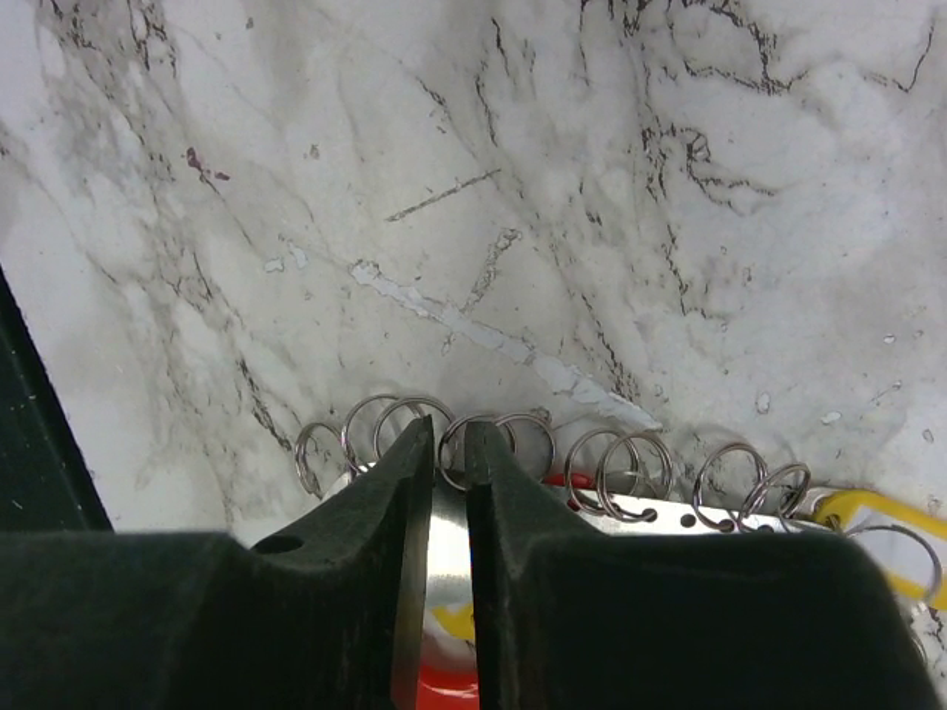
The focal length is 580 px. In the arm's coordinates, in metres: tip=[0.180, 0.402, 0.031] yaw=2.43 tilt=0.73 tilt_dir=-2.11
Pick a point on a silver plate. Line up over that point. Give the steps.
Silver plate: pixel (696, 515)
Spot straight below the gripper: (459, 414)
Offset right in the picture ≈ 0.065 m
Offset up in the picture ≈ -0.027 m
Picture right, in the arm's axes = (cos(yaw), sin(yaw)) = (cos(2.43), sin(2.43)) = (-0.757, 0.653)
Picture up, in the arm's axes = (-sin(yaw), cos(yaw)) = (-0.653, -0.757)
Move = offset right * picture right + offset up * picture up = 0.065 * (-0.757, 0.653) + (-0.027) * (-0.653, -0.757) = (-0.032, 0.063) m
Goal = tip + move = (0.180, 0.402) + (-0.032, 0.063) = (0.148, 0.465) m
Distance to move = sqrt((-0.032)^2 + 0.063^2) = 0.071 m
Lined up before the move (within 0.02 m)? 0.071 >= 0.02, so no
